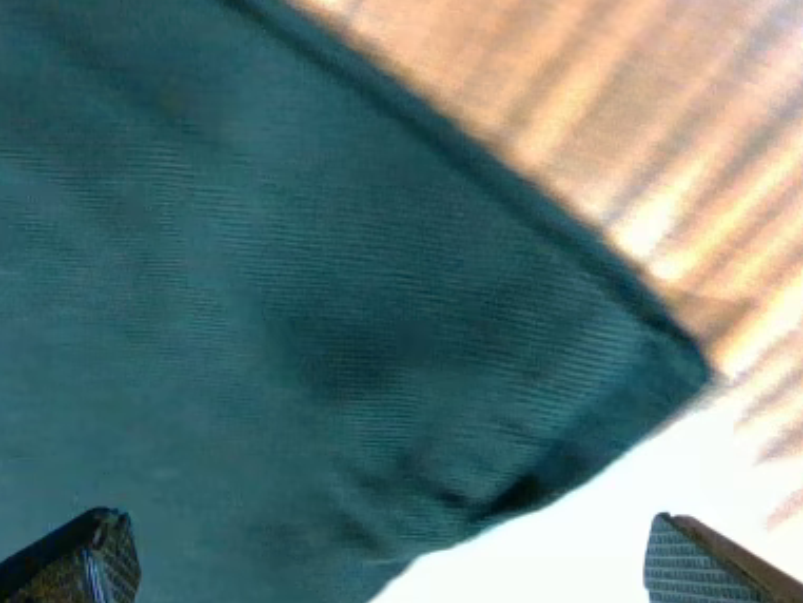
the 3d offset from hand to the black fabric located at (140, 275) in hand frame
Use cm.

left: 4, up: 3, forward: 3

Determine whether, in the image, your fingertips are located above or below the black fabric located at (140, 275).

below

